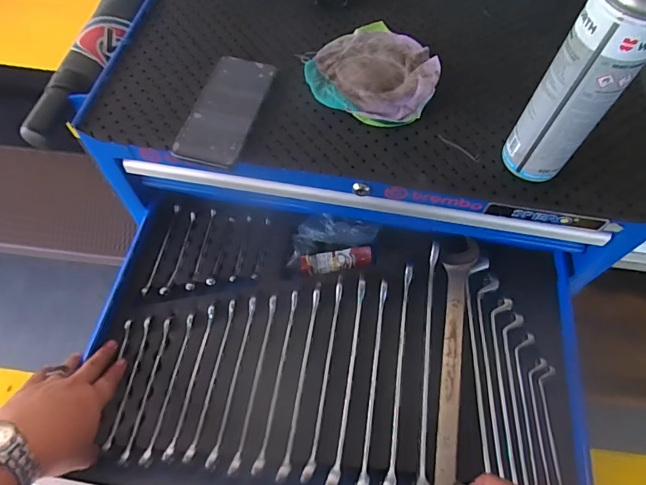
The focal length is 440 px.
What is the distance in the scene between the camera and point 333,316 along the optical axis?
56.6 cm

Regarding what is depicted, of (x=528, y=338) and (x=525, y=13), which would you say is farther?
(x=525, y=13)

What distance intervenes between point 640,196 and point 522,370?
0.785 feet

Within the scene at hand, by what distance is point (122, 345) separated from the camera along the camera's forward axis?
0.542m

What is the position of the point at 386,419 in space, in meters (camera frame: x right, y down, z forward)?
(0.073, 0.205, 0.506)

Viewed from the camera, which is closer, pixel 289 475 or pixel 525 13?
pixel 289 475

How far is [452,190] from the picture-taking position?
483 millimetres

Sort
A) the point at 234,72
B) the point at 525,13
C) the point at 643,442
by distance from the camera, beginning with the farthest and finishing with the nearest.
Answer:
the point at 643,442 → the point at 525,13 → the point at 234,72

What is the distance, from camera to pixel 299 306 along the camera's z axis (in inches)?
22.29

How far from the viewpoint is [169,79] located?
1.782ft

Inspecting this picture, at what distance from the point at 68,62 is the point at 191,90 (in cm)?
18.9

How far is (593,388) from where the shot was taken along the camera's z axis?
4.689ft

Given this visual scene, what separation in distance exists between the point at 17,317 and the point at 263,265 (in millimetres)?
1188

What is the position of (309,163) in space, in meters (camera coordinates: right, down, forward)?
(-0.015, -0.089, 0.492)

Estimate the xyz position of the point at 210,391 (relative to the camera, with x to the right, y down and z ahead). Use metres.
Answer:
(-0.134, 0.178, 0.521)

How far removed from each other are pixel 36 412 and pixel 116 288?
0.654 ft

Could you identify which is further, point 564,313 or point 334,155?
point 564,313

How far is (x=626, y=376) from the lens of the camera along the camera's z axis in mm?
1342

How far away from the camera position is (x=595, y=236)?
1.694 ft

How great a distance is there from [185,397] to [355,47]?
1.578ft

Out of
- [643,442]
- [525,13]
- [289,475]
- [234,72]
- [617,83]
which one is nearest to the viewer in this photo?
[617,83]

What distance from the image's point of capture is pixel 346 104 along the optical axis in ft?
1.683

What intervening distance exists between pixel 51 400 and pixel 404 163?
430 mm
